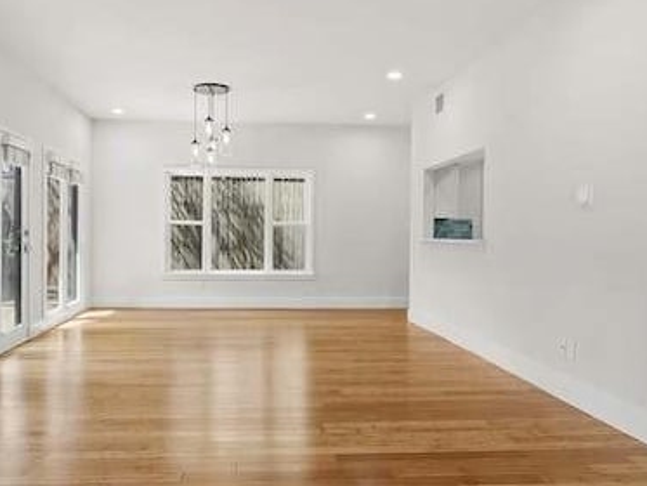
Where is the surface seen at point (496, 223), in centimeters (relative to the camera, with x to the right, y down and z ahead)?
(152, -18, 538)

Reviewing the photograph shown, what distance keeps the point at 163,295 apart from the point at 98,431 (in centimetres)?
600

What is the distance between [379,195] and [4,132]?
19.0ft

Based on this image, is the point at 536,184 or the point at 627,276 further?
the point at 536,184

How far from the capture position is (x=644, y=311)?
3.49 meters

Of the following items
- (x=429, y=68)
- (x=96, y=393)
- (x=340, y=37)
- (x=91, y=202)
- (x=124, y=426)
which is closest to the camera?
(x=124, y=426)

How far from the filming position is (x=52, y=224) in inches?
284

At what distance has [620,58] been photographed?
147 inches

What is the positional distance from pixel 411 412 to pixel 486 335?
198cm

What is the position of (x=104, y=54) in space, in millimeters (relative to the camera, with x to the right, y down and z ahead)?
(-2138, -1837, 5620)

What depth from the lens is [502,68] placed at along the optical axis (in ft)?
17.4

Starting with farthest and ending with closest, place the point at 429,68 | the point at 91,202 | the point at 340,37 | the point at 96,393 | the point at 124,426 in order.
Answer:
the point at 91,202 > the point at 429,68 > the point at 340,37 > the point at 96,393 > the point at 124,426

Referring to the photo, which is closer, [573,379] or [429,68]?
[573,379]

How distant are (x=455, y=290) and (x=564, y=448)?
323 cm

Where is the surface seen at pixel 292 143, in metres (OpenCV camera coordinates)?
(-0.52, -1.60, 9.47)

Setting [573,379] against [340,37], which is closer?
[573,379]

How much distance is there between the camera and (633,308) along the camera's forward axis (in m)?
3.58

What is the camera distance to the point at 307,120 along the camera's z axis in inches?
360

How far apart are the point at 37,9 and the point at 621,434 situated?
498 centimetres

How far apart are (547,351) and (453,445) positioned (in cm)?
157

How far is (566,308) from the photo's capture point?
168 inches

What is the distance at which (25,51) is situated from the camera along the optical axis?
5.48m

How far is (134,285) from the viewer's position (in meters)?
9.10
